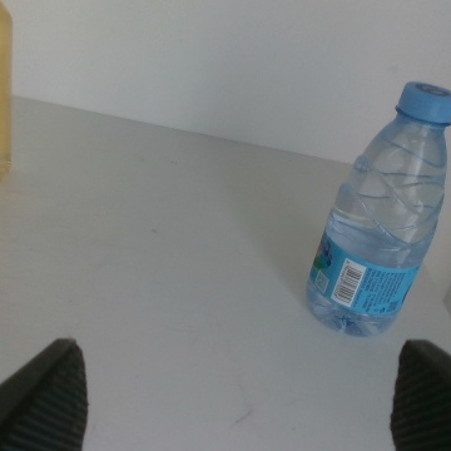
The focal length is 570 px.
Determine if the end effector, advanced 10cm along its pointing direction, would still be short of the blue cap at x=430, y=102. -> Yes
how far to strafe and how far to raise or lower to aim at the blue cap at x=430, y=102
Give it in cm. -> Right by 11cm, then up by 3cm
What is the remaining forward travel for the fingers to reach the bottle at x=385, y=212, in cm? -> ~23cm
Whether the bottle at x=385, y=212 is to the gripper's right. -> Yes
